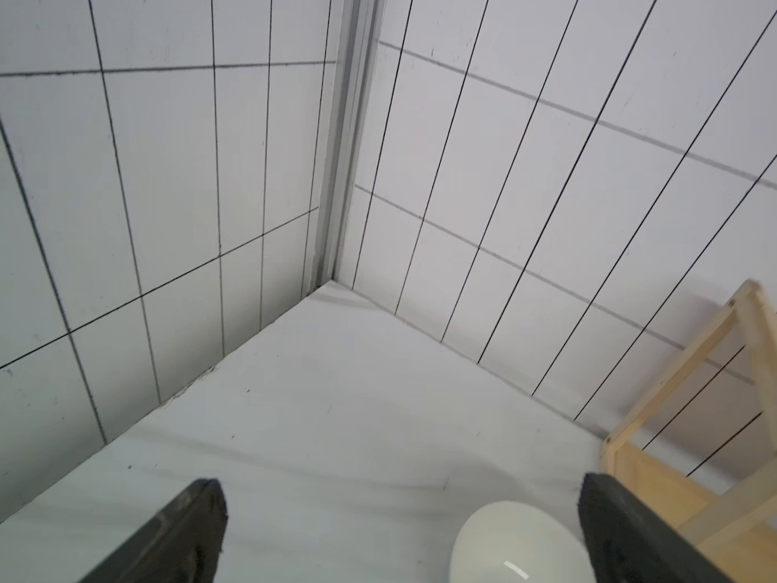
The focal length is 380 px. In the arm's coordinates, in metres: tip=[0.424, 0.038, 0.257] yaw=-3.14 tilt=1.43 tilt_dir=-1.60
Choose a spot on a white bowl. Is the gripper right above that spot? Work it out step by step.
White bowl: pixel (520, 562)
Spot straight below the gripper: below the image
Error right in the image ≈ 0.160 m
Error up in the image ≈ 0.074 m
Image right, in the arm's axes = (cos(yaw), sin(yaw)) = (cos(-3.14), sin(-3.14)) = (-1.000, -0.002)
Image up, in the arm's axes = (-sin(yaw), cos(yaw)) = (0.002, -1.000)
Move = error right × image right + error up × image up = 0.160 × (-1.000, -0.002) + 0.074 × (0.002, -1.000) = (-0.160, -0.074) m
Goal = tip + move = (0.424, 0.038) + (-0.160, -0.074) = (0.264, -0.036) m
Length of the move = √((-0.160)² + (-0.074)²) = 0.176 m
Lined up (within 0.02 m)? 0.176 ≥ 0.02, so no
